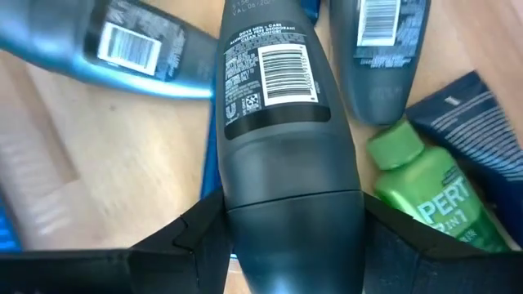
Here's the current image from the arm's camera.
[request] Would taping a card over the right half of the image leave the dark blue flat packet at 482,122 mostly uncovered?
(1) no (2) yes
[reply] 1
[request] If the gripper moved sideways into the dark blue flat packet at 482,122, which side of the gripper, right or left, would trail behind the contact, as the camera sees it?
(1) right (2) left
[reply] 2
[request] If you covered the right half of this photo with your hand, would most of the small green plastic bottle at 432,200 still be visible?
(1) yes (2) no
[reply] 2
